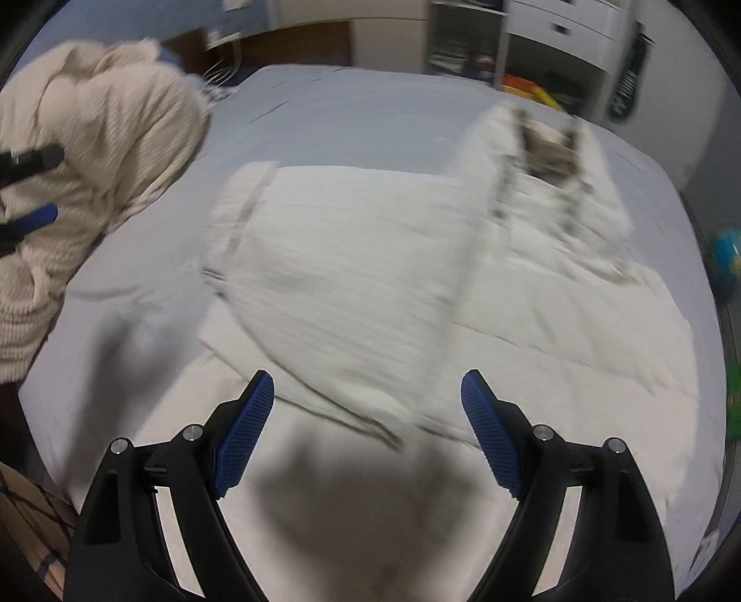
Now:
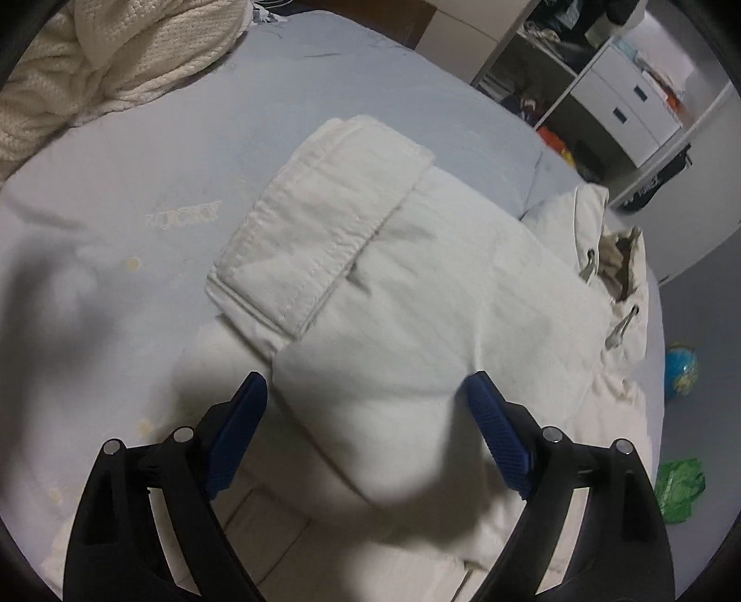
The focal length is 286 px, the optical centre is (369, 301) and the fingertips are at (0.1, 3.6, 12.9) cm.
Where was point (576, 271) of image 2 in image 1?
[497, 180]
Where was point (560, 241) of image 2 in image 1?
[474, 164]
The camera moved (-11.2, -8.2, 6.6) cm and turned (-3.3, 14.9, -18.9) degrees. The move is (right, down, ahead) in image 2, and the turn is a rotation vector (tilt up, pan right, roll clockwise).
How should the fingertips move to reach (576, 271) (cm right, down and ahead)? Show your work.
Same point in image 1: (497, 180)
Lens distortion: too large to triangulate
Estimated depth ≈ 24.7 cm
Right of the camera ≈ 22.4 cm
Down from the camera ≈ -3.2 cm
Offset = (right, down, depth) - fingertips = (22.4, -3.2, 24.7) - (0.1, 3.6, 12.9) = (22.3, -6.8, 11.8) cm
If I closed now, would that point be between the fingertips? no
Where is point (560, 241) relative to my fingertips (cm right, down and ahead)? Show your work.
Same point in image 1: (474, 164)
Lens distortion: too large to triangulate
Estimated depth ≈ 26.0 cm
Right of the camera ≈ 21.2 cm
Down from the camera ≈ -6.7 cm
Offset = (right, down, depth) - fingertips = (21.2, -6.7, 26.0) - (0.1, 3.6, 12.9) = (21.1, -10.3, 13.1) cm
If I closed now, would that point be between the fingertips? no
